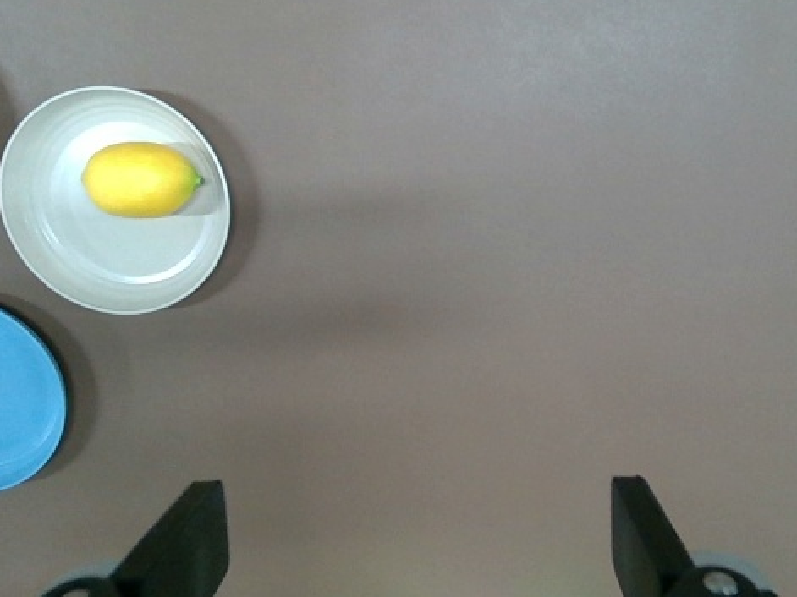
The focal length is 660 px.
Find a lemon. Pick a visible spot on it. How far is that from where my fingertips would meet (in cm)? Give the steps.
Where the fingertips would meet: at (421, 487), depth ≈ 16.4 cm
Lemon: at (142, 180), depth ≈ 51.3 cm
Forward = object depth - fingertip depth = 51.3 - 16.4 = 34.9 cm
Right of the fingertips ≈ -24.2 cm
Down from the fingertips ≈ -11.5 cm
Straight-line distance = sqrt(forward^2 + right^2 + down^2) = sqrt(34.9^2 + (-24.2)^2 + (-11.5)^2) = 44.0 cm
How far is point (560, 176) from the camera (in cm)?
57.9
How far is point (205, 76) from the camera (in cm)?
56.4
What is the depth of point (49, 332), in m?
0.615
